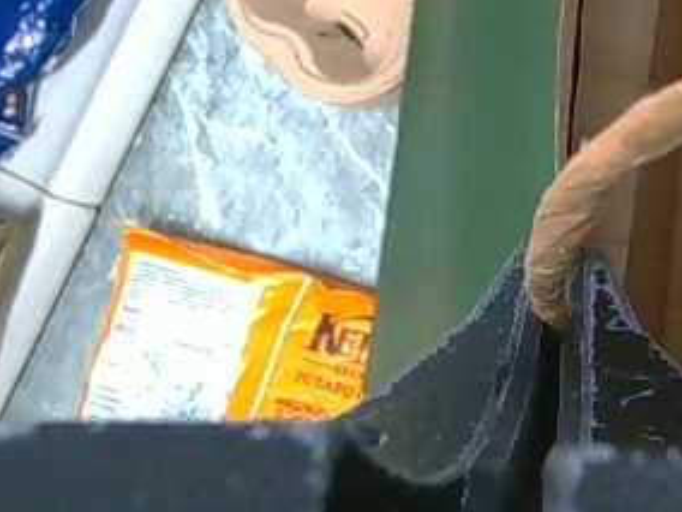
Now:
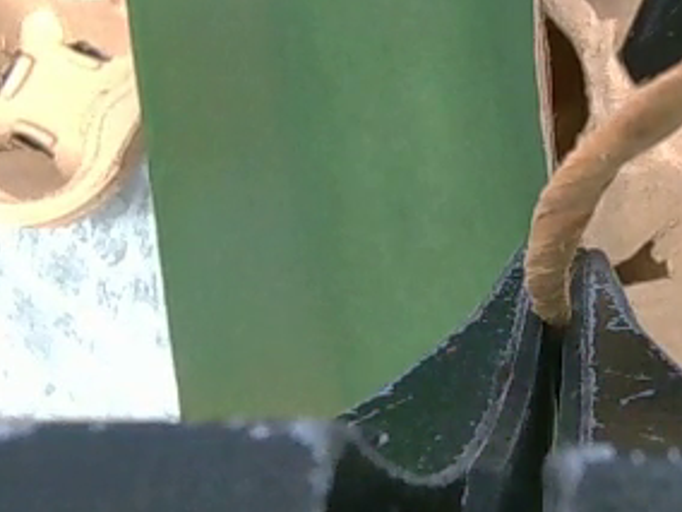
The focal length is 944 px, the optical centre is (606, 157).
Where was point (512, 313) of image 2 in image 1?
on the gripper
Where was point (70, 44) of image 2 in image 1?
out of view
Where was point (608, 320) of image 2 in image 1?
on the gripper
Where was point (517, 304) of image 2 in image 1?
on the gripper
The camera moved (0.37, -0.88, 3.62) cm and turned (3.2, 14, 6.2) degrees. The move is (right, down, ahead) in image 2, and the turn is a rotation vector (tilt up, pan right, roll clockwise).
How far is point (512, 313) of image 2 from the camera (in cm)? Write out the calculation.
Same point in image 1: it moves with the camera, so can't triangulate
Estimated depth: about 11.2 cm
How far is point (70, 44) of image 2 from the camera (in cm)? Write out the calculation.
Same point in image 1: out of view, so can't triangulate
Estimated depth: about 39.5 cm
